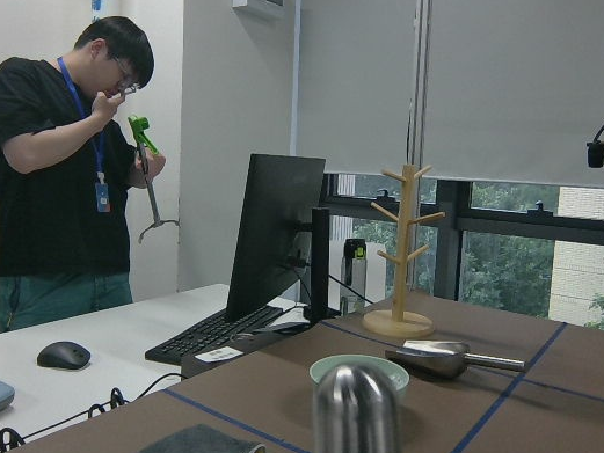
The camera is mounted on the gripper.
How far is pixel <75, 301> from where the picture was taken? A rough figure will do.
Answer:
1.54 m
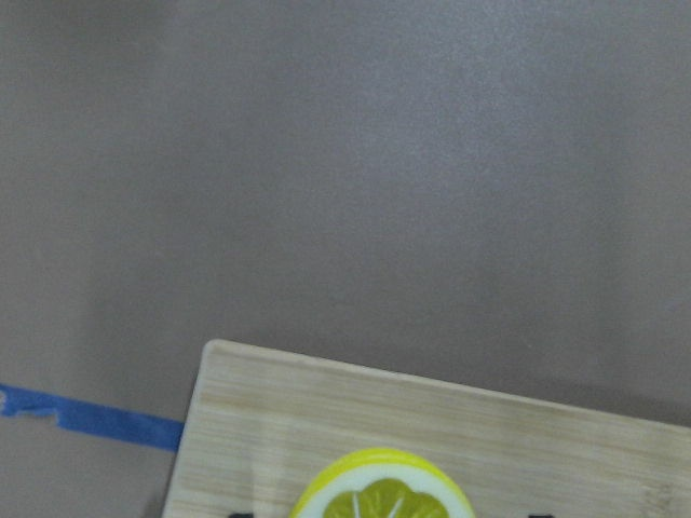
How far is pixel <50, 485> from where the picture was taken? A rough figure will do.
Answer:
0.17 m
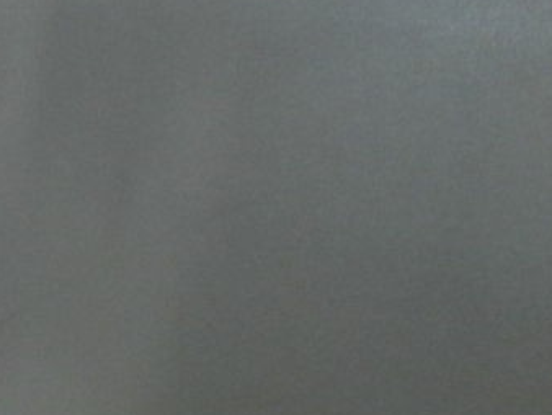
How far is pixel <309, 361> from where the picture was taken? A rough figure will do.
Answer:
0.28 m
